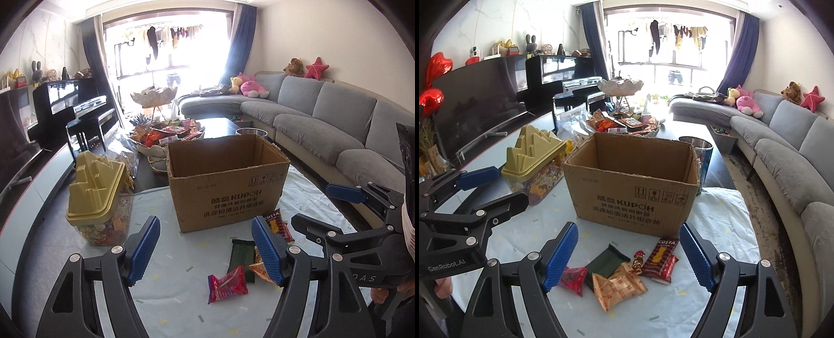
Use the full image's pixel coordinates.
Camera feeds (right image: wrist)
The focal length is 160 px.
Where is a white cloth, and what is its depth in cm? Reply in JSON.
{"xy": [717, 213], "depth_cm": 35.5}
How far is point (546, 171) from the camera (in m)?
0.40
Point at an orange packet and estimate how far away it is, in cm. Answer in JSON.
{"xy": [617, 289], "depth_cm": 19.5}
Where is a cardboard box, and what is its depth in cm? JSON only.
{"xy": [631, 187], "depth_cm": 24.3}
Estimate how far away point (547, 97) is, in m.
1.42
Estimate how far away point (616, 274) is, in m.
0.22
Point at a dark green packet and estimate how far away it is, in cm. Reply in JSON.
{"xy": [607, 263], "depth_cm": 25.5}
